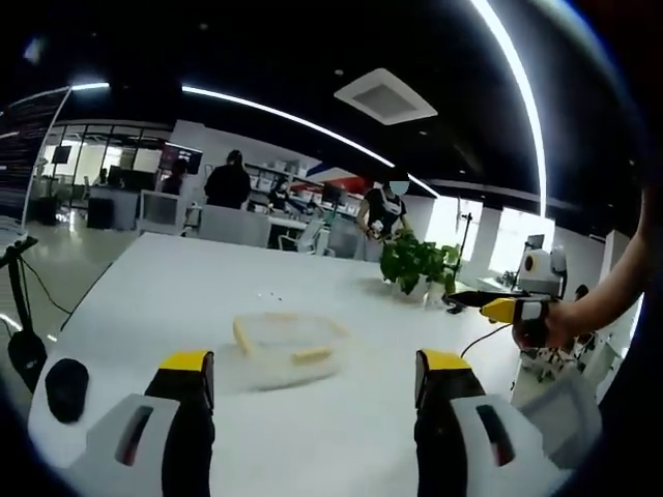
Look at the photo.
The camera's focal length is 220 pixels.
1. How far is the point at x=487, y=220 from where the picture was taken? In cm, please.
About 471.9 cm
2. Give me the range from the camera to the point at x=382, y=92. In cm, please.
About 206.1 cm
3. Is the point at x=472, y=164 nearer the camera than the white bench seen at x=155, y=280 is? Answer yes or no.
No
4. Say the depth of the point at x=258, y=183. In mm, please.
About 5198 mm
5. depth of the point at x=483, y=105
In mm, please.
About 1601 mm
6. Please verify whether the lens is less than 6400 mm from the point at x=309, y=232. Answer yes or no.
Yes
